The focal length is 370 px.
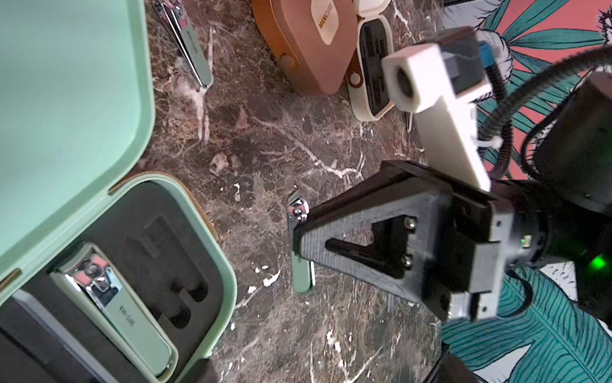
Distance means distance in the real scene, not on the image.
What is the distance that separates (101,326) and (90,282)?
0.02 metres

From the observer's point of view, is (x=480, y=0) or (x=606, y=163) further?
(x=480, y=0)

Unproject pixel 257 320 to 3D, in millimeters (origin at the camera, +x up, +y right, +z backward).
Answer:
(-91, -36, -291)

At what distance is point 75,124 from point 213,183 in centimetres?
10.4

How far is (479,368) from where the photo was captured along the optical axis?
2.645ft

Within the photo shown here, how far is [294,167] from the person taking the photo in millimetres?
325

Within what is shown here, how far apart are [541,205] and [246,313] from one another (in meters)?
0.21

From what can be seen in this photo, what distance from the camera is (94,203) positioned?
170 millimetres

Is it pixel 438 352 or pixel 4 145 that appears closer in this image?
pixel 4 145

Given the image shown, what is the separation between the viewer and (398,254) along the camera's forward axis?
0.22 metres

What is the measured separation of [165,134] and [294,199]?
0.443 ft

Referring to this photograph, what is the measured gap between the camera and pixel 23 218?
0.15 m

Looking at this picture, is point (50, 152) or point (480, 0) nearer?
point (50, 152)

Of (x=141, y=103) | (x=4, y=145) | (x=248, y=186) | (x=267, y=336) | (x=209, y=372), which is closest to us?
(x=209, y=372)

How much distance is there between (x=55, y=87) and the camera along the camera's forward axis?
0.14 metres

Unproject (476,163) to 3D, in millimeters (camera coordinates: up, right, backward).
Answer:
(15, 96, -201)

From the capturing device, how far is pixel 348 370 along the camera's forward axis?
0.42m

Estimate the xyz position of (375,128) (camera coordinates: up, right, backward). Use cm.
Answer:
(7.8, 9.0, -46.7)

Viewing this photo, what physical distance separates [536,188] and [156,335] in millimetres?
239

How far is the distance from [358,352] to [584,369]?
0.56m

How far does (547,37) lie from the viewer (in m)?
0.70

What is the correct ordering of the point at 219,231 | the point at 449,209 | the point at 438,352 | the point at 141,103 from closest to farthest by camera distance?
the point at 141,103, the point at 449,209, the point at 219,231, the point at 438,352

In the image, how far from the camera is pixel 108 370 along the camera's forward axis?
0.18 m
